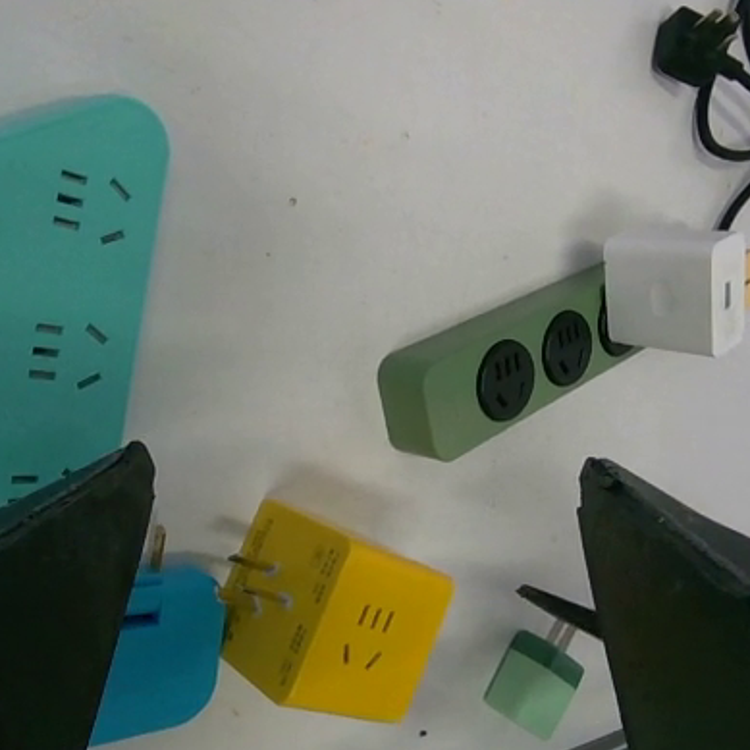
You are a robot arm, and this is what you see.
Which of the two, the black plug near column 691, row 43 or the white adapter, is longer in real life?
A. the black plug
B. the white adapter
B.
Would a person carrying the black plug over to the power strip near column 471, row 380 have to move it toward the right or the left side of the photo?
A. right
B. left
B.
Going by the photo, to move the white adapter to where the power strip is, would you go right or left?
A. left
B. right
A.
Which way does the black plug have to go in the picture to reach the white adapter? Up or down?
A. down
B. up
A.
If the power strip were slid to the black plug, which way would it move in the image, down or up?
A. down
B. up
B.
